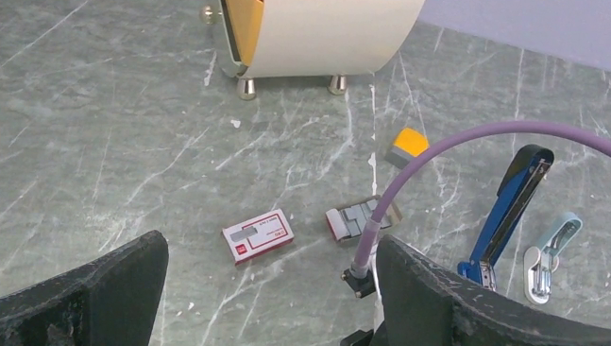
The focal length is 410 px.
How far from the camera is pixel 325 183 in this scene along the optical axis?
0.492 meters

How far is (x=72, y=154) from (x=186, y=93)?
0.150 meters

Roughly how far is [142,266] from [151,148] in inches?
14.35

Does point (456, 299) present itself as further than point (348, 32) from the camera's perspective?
No

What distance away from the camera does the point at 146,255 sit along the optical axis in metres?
0.123

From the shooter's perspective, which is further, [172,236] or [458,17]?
[458,17]

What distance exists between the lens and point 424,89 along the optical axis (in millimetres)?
612

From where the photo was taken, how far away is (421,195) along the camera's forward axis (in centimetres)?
52.2

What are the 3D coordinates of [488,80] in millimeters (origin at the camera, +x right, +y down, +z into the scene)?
(286, -144, 658)

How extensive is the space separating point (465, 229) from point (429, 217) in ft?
0.161

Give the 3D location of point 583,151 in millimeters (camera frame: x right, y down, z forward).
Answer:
(422, -32, 637)

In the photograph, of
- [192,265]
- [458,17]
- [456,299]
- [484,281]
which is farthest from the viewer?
[458,17]

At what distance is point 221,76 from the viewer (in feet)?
1.734

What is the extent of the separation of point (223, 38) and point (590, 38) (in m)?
0.616

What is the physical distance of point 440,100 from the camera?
0.609m

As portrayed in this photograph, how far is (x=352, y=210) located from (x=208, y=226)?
6.48 inches

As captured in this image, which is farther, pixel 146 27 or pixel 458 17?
pixel 458 17

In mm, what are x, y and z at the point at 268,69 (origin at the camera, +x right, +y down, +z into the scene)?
(-41, -112, 447)

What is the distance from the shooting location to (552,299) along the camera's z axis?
498 mm

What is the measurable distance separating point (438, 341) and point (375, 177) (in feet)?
1.420

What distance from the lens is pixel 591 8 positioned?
2.133 ft

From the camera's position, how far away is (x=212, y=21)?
1.644ft

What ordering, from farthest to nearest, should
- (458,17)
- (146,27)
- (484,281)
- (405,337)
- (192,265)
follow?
(458,17) → (146,27) → (484,281) → (192,265) → (405,337)
